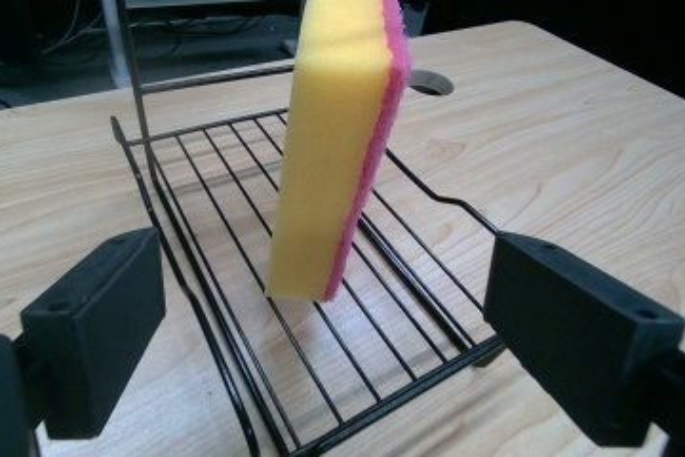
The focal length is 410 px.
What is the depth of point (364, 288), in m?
0.233
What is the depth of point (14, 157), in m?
0.276
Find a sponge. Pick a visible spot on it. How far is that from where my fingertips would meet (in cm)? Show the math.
Where the fingertips would meet: pixel (319, 256), depth: about 11.4 cm
Sponge: pixel (352, 59), depth: about 10.4 cm
Ahead = object depth - fingertip depth = 10.4 - 11.4 = -1.0 cm
Right of the fingertips: about 0.8 cm
Down from the fingertips: about -5.0 cm
Distance = sqrt(ahead^2 + right^2 + down^2) = sqrt((-1.0)^2 + 0.8^2 + (-5.0)^2) = 5.2 cm
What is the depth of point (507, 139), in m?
0.348
